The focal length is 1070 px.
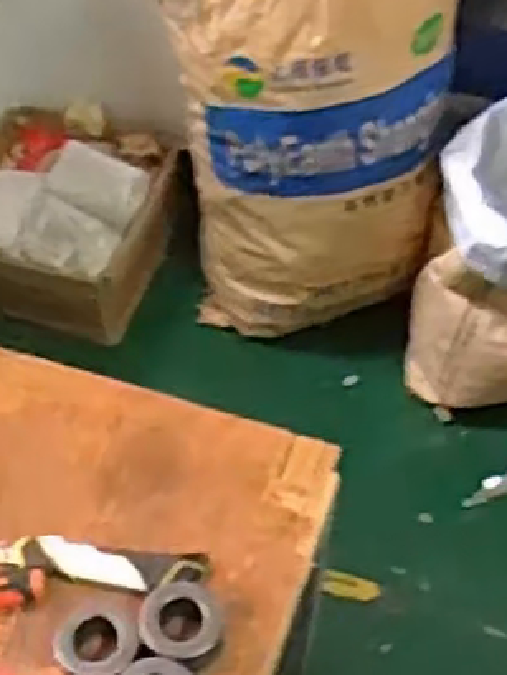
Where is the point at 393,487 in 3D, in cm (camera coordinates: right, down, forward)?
(22.2, 23.8, 167.9)

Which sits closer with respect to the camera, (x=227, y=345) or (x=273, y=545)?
(x=273, y=545)

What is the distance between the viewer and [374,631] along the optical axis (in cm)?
148.0

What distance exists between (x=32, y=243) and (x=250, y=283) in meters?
0.338

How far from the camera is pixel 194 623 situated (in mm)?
800

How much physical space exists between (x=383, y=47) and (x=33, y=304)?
2.086ft

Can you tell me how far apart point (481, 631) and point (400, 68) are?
75.8 cm

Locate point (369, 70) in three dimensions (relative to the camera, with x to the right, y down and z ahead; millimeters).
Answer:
(148, -339, 1415)

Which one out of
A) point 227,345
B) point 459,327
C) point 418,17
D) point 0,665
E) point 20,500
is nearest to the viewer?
point 0,665

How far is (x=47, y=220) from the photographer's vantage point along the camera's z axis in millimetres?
1666

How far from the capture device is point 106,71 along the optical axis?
181.5 cm

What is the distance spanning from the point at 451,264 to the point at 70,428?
31.90 inches

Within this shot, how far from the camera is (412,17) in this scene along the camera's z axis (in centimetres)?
141.5

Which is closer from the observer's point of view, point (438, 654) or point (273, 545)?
point (273, 545)

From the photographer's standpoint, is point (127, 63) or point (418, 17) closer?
point (418, 17)

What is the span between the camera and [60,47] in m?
1.771

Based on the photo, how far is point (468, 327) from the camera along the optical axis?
1.569 metres

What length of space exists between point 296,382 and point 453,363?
0.264m

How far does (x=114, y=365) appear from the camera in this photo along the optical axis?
179.0cm

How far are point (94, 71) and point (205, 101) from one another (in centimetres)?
38.3

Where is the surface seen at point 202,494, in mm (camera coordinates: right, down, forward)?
(-41, 127, 859)

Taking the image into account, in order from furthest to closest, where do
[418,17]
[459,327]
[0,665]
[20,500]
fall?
[459,327] > [418,17] > [20,500] > [0,665]

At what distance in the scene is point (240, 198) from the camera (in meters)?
1.569
